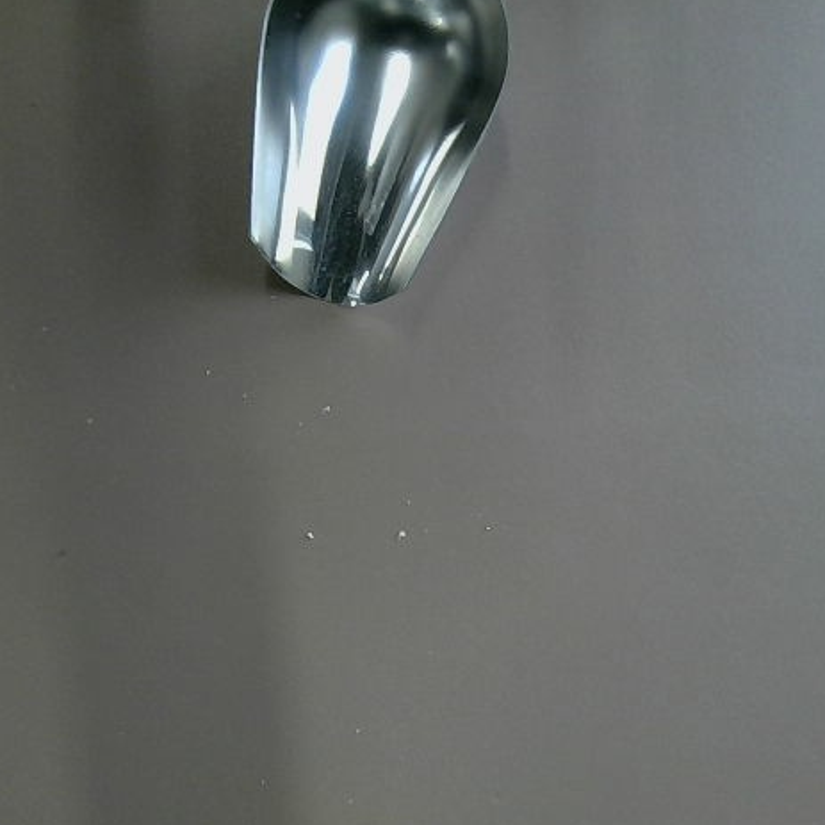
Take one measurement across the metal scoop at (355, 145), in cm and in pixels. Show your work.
Physical size ≈ 8.8 cm
Edges: (253, 141), (472, 150)
Apparent size = √((472 - 253)² + (150 - 141)²) = 219 px
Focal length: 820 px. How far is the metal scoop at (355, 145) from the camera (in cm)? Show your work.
Distance from the camera = focal length × physical size / apparent size = 820 × 8.8 / 219 = 32.9 cm
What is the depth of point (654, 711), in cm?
36.4
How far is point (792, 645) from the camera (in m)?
0.367
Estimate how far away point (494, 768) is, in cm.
36.1
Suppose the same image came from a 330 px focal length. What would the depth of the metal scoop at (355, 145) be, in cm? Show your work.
Distance from the camera = focal length × physical size / apparent size = 330 × 8.8 / 219 = 13.3 cm
